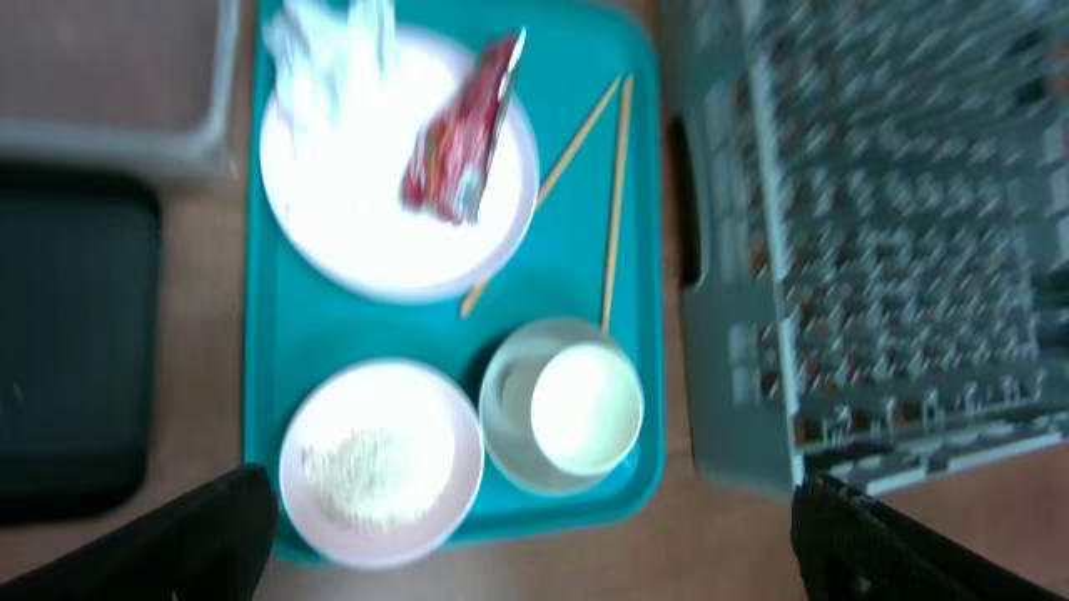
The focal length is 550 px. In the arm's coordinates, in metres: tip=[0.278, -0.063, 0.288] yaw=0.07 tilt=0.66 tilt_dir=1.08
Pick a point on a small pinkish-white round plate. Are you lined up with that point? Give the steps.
Small pinkish-white round plate: pixel (385, 389)
Spot straight below the gripper: (368, 388)
Gap right in the picture ≈ 0.011 m
Gap up in the picture ≈ -0.001 m
Picture right, in the arm's axes = (cos(yaw), sin(yaw)) = (cos(0.07), sin(0.07)) = (0.998, 0.070)
Picture up, in the arm's axes = (-sin(yaw), cos(yaw)) = (-0.070, 0.998)
Move = gap right × picture right + gap up × picture up = 0.011 × (0.998, 0.070) + (-0.001) × (-0.070, 0.998) = (0.011, 0.000) m
Goal = tip + move = (0.278, -0.063) + (0.011, 0.000) = (0.289, -0.063) m
Length of the move = √(0.011² + 0.000²) = 0.011 m
Lined up (within 0.02 m)? 0.011 < 0.02, so yes
